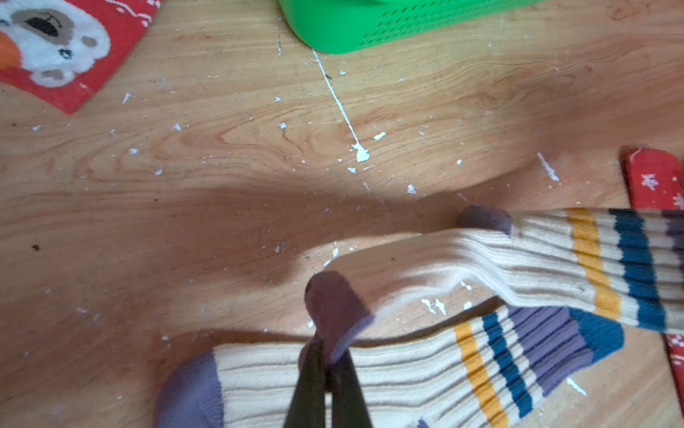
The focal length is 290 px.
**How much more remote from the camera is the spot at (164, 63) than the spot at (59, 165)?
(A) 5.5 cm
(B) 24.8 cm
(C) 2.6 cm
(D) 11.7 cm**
C

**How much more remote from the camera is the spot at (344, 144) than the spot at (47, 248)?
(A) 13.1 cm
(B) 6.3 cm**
B

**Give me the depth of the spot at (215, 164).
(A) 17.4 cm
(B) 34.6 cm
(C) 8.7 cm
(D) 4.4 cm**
A

